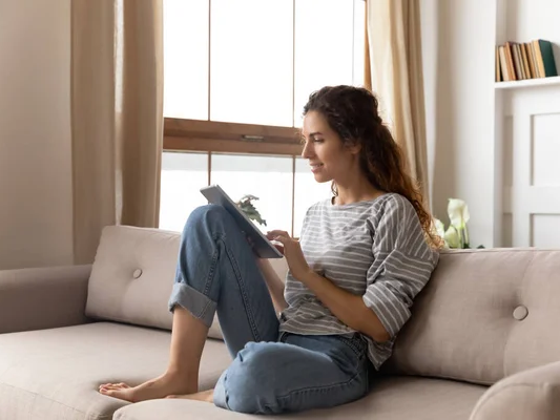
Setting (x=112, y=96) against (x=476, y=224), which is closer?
(x=112, y=96)

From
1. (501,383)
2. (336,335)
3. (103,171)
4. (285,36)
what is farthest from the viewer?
(285,36)

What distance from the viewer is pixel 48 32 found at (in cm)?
326

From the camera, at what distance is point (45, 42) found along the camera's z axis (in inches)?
128

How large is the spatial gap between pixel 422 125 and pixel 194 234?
2.78 metres

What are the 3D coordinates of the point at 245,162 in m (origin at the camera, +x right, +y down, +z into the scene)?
(-0.16, -0.22, 4.01)

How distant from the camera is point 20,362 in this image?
211 centimetres

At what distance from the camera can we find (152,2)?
129 inches

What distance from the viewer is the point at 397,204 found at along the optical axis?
2.01 m

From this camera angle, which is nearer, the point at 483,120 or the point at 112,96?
the point at 112,96

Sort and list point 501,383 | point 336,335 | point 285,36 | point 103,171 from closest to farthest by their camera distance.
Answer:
1. point 501,383
2. point 336,335
3. point 103,171
4. point 285,36

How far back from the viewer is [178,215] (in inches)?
148

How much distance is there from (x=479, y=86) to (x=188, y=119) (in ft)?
5.54

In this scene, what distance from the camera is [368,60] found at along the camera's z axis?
15.2 feet

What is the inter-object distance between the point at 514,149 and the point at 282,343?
10.0ft

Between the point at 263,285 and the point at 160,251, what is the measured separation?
2.53ft

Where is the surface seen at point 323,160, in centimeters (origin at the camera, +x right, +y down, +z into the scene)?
(11, -12, 212)

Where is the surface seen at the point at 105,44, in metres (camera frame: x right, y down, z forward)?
(-0.64, -0.61, 3.17)

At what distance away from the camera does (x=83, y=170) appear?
315cm

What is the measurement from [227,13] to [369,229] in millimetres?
2182

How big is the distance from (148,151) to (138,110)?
0.17 m

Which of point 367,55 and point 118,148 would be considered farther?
point 367,55

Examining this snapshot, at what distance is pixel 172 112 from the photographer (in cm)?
372
